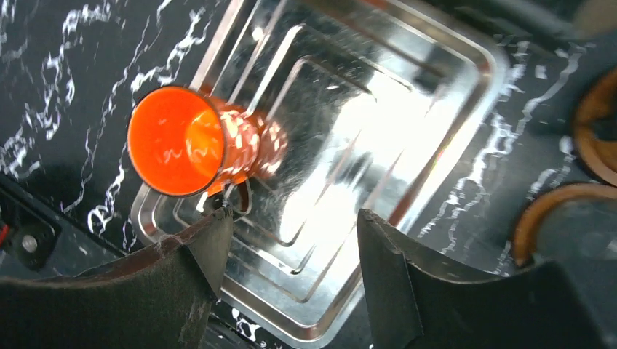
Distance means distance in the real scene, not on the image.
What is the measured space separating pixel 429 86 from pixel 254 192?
0.199m

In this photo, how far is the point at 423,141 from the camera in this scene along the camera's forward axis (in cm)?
29.4

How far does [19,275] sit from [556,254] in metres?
0.581

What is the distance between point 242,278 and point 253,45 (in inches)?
9.62

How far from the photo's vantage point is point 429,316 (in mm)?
62

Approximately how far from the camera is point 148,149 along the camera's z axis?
0.266 meters

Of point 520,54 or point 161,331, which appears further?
point 520,54

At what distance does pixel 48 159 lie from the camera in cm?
37.5

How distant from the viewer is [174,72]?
0.334 m

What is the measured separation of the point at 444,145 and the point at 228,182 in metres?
0.201

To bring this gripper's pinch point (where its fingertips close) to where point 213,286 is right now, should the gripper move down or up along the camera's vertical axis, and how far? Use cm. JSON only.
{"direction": "down", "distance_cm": 2.3}

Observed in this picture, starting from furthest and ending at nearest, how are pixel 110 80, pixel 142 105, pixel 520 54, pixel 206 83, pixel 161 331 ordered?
1. pixel 110 80
2. pixel 206 83
3. pixel 520 54
4. pixel 142 105
5. pixel 161 331

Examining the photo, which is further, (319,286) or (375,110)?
(319,286)

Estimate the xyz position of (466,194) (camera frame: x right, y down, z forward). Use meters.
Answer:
(0.146, 0.016, 0.292)

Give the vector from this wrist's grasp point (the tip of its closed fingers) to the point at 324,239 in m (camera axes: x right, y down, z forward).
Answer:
(0.023, 0.045, 0.171)

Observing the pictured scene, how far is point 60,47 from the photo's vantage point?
35.7 cm

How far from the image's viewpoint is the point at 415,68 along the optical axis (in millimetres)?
289

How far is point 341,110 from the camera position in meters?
0.306

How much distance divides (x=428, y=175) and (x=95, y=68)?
0.376 meters

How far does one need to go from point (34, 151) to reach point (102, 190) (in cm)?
10.4

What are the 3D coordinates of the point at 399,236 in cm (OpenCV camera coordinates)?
(3.0, 1.9, 10.3)

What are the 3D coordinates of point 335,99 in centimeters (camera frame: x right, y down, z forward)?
(2.5, -7.6, 30.6)

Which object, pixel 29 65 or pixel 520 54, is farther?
pixel 29 65

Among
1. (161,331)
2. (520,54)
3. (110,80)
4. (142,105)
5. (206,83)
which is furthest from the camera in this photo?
(110,80)

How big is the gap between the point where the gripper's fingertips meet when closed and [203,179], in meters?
0.158

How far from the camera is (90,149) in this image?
1.190 feet

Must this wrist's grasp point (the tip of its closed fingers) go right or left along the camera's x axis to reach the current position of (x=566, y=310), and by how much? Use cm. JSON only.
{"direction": "right", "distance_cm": 3.6}
